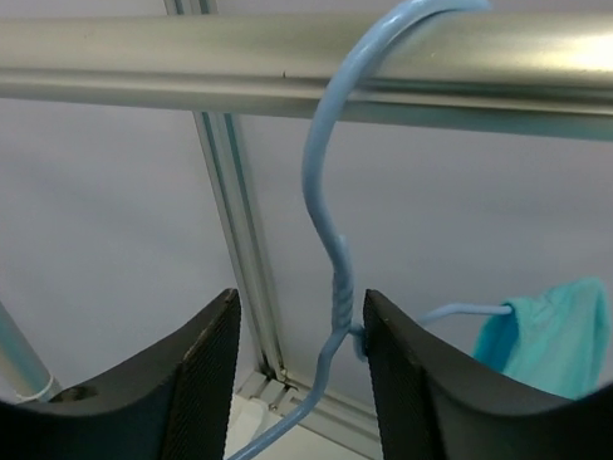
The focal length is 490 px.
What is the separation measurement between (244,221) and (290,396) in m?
0.26

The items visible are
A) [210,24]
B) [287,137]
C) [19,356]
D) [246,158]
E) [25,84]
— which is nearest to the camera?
[210,24]

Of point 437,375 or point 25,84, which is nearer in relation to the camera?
point 437,375

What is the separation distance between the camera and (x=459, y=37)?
8.5cm

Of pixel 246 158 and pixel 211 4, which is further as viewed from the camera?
pixel 246 158

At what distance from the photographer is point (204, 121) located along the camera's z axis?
1.482ft

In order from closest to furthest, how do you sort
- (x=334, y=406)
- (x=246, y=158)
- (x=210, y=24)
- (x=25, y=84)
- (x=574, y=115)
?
(x=574, y=115) → (x=210, y=24) → (x=25, y=84) → (x=246, y=158) → (x=334, y=406)

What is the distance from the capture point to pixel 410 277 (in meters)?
0.47

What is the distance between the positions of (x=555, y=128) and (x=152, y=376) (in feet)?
0.27

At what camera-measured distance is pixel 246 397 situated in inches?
25.06

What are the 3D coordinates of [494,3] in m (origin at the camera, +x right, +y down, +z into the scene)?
(0.113, -0.136, 0.297)

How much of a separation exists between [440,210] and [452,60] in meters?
0.33

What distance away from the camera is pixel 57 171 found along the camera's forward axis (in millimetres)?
355

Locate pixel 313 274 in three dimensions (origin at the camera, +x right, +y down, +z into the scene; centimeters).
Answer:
(0.8, 4.9, 54.3)

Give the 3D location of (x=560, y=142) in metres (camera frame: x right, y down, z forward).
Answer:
(0.168, -0.058, 0.324)

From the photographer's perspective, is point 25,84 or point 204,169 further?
point 204,169

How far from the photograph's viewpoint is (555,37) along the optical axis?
0.261 ft

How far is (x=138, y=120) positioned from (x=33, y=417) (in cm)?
39.4

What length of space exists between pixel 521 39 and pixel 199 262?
470mm

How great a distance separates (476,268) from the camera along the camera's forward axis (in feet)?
1.38

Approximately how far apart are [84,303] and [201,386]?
0.34 m

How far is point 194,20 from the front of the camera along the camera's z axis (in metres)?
0.11

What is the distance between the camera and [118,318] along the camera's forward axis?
0.44 meters
